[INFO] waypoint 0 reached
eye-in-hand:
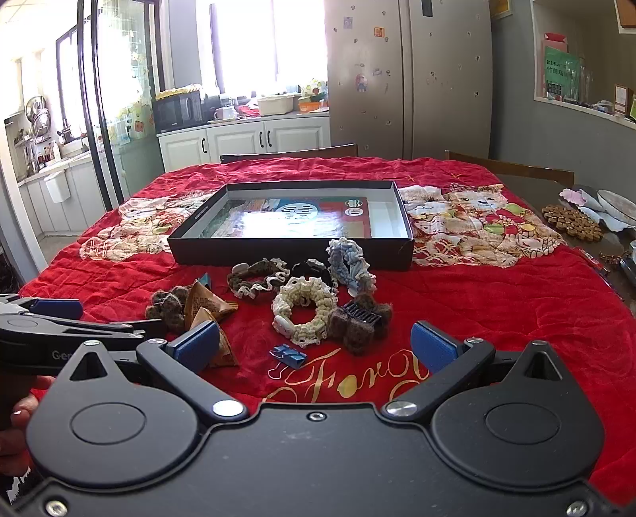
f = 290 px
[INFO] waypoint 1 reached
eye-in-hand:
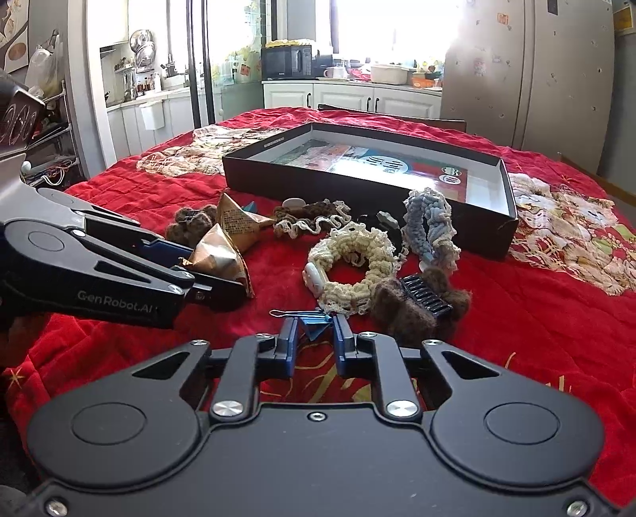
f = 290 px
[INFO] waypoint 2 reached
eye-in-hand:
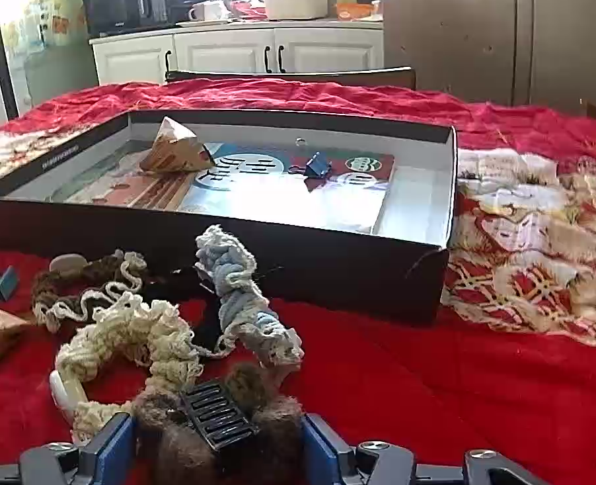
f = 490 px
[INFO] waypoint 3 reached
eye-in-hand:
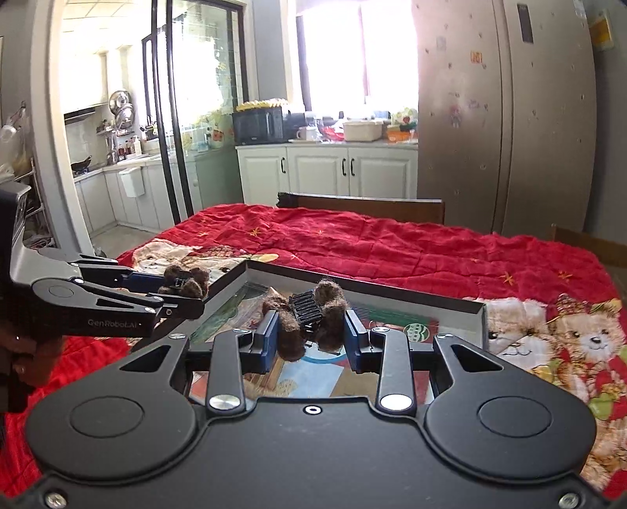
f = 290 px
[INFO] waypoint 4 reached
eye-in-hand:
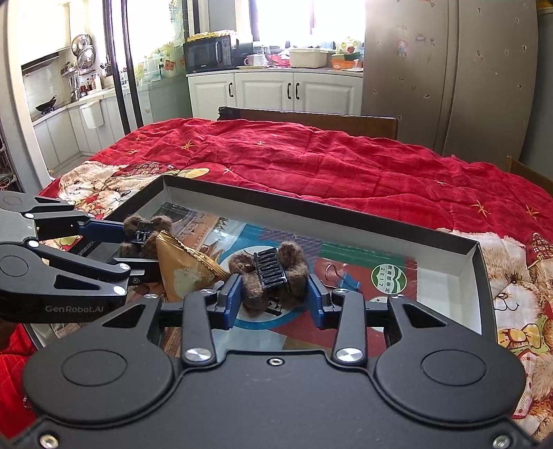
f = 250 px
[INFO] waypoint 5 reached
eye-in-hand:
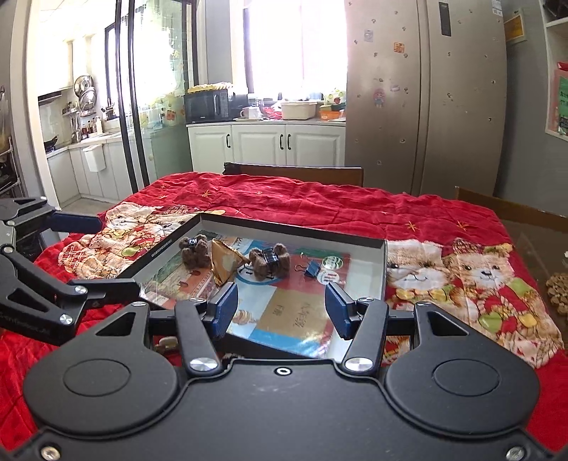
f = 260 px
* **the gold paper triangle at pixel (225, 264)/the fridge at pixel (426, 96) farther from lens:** fridge
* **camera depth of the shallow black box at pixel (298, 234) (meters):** 0.400
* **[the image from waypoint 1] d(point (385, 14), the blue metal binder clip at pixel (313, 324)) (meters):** 2.459
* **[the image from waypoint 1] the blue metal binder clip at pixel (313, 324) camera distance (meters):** 0.141
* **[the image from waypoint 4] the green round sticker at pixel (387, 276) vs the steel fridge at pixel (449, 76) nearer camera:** green round sticker
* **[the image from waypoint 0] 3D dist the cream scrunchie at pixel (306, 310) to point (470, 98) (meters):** 1.540
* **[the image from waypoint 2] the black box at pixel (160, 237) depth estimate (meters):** 0.253
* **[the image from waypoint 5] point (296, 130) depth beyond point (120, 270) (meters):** 1.396
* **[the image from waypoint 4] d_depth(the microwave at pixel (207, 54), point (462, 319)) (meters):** 1.447
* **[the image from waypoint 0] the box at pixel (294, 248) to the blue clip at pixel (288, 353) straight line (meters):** 0.140
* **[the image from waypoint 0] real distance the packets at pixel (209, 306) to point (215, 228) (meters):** 0.214
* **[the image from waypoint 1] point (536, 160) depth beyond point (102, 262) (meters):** 0.389
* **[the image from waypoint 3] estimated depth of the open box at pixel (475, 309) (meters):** 0.277
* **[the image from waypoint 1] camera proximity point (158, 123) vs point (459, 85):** point (459, 85)
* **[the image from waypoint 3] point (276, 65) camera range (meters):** 2.034
